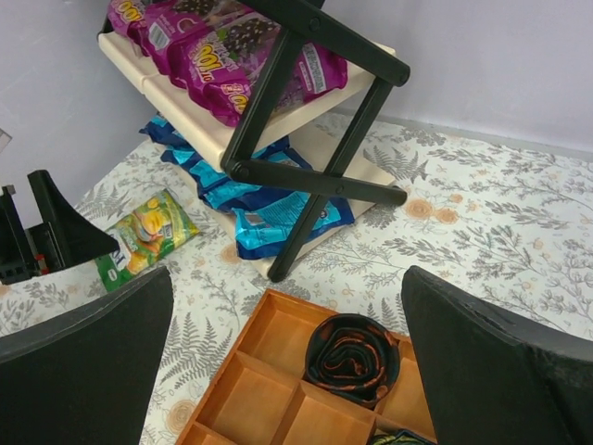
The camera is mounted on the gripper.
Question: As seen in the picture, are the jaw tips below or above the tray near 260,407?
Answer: In the picture, the jaw tips are above the tray near 260,407.

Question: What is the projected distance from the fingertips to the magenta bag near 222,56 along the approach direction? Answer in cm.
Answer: The gripper's remaining advance to be level with the magenta bag near 222,56 is 32.0 cm.

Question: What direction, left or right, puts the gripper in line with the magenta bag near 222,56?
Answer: Aligning the TCP with the magenta bag near 222,56 requires a shift to the left.

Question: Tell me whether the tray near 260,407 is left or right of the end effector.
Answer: Measured against the claw, the tray near 260,407 lies left.

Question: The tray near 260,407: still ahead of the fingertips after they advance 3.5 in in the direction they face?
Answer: No

